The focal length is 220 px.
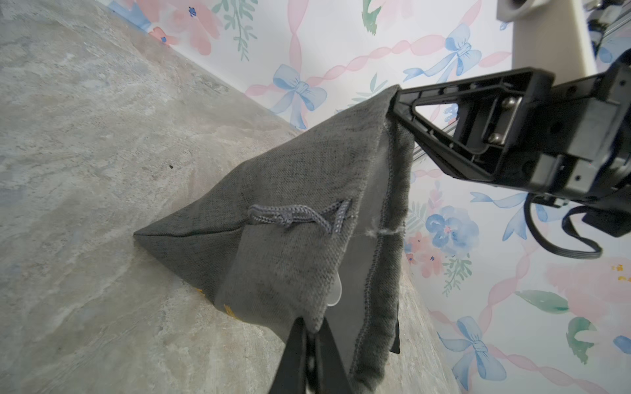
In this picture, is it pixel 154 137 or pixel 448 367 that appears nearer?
pixel 154 137

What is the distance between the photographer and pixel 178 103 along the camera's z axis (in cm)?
33.2

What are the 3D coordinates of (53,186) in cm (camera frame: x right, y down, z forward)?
(-22.3, -1.2, 19.1)

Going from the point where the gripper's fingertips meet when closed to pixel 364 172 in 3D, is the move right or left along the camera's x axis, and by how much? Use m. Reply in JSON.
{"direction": "right", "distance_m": 0.025}

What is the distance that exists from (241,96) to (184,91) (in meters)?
0.128

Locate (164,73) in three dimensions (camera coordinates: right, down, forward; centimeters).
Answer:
(-22.5, -18.3, 33.9)

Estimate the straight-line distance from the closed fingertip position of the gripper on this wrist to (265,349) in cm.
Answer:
20.1

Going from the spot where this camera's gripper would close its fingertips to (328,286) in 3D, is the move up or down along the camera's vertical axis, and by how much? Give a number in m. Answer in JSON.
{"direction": "up", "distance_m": 0.019}

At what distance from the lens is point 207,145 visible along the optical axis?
0.335 meters

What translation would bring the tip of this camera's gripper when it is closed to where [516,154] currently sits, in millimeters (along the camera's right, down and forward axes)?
(121, -76, 35)

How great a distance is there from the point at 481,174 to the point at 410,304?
536mm

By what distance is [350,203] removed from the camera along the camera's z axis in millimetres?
100

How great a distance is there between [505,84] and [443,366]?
0.647 meters

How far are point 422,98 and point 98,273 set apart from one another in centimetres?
28.7

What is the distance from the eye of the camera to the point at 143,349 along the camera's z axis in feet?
0.603

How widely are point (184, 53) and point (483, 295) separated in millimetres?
897

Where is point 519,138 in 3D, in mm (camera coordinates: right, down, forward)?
(123, -34, 130)

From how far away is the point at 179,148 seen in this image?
298 millimetres

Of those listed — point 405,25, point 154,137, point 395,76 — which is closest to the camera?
point 154,137

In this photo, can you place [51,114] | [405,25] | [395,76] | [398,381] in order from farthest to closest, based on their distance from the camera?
1. [395,76]
2. [405,25]
3. [398,381]
4. [51,114]

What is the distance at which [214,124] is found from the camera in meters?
0.365

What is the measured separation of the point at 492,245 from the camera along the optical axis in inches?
24.63

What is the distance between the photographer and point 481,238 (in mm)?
646

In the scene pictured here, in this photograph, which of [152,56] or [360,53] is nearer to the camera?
[152,56]

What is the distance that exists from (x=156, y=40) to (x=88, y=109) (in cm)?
20.3

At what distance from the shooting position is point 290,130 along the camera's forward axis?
544 mm

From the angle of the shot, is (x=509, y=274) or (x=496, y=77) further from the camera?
(x=509, y=274)
